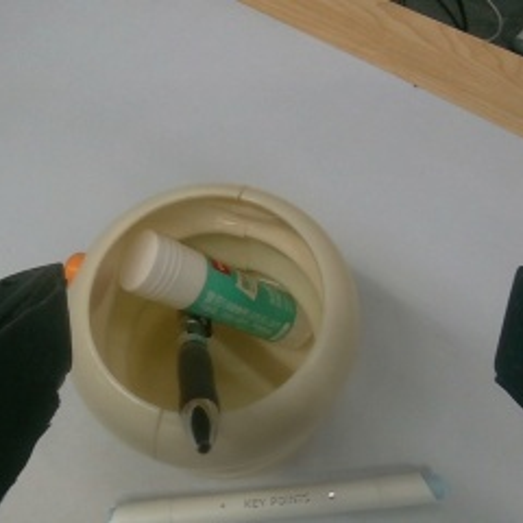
[request] What would you say the width of the pen holder is?
[reply] I'd estimate 9.6 cm.
